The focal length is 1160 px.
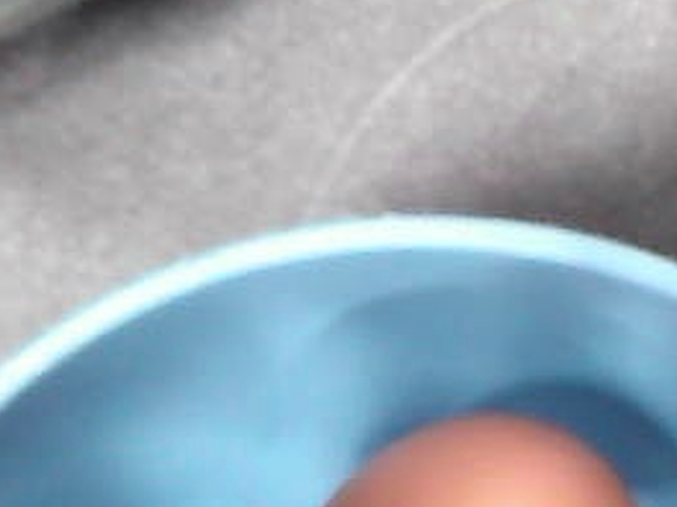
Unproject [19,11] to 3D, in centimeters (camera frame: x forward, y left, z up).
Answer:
(13.9, 3.5, 2.7)

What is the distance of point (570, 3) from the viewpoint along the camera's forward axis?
0.163 meters

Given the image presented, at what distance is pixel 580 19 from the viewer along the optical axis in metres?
0.163

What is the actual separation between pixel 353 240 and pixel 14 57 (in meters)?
0.086

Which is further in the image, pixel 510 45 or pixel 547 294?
pixel 510 45

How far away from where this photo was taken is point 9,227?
0.170 meters

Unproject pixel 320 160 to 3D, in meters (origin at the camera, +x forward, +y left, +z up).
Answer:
(0.165, 0.002, 0.013)

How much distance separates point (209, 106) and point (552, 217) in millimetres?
50

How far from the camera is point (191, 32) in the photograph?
17.0 centimetres

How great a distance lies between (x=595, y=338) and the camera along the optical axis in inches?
4.60

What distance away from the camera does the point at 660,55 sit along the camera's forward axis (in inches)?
6.33

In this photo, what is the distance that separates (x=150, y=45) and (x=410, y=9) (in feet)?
0.121

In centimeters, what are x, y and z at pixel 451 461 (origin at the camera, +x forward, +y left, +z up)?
(11.5, -1.1, -2.1)

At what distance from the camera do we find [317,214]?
16.4 cm

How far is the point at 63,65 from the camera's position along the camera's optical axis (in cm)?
17.1

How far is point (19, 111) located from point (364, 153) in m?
0.049

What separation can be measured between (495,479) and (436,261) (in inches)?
0.91

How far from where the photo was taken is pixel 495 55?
0.163m

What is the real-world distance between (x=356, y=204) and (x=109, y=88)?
0.038 metres
